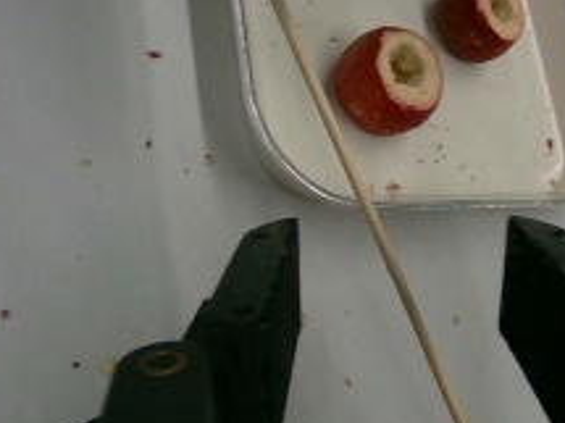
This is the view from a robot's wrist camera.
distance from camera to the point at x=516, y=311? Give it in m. Estimated at 0.092 metres.
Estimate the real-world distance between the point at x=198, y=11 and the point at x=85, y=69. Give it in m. Best guess: 0.036 metres.
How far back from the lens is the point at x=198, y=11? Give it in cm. It's roughly 16.0 centimetres from the lens.
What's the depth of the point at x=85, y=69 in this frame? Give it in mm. Depth: 142 millimetres.
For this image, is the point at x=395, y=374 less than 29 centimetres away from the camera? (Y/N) Y
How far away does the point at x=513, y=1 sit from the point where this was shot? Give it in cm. Approximately 19.3 centimetres.
